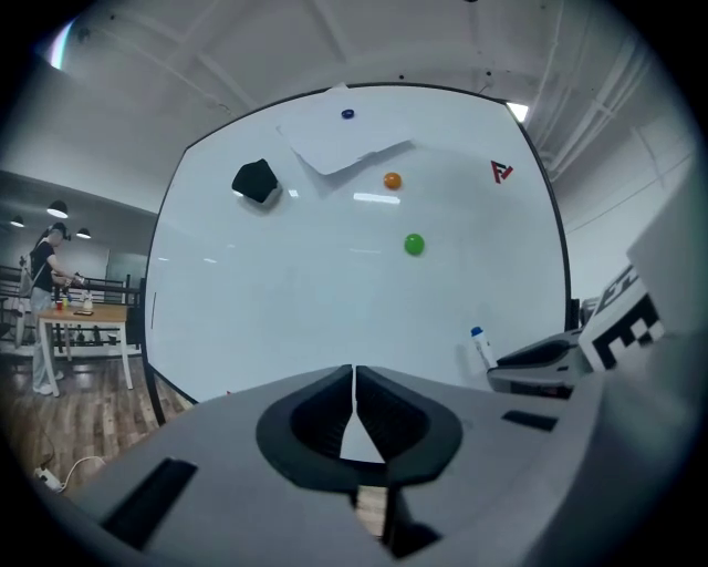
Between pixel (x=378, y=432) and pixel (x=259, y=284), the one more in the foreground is pixel (x=378, y=432).
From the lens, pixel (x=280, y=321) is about 27.6 centimeters away.
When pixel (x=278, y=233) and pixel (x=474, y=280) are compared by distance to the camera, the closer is pixel (x=474, y=280).
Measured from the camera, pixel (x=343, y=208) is 27.8 centimeters away.
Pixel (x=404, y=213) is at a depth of 26.2 centimeters.
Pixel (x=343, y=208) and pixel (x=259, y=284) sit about 20.8 centimeters from each other.
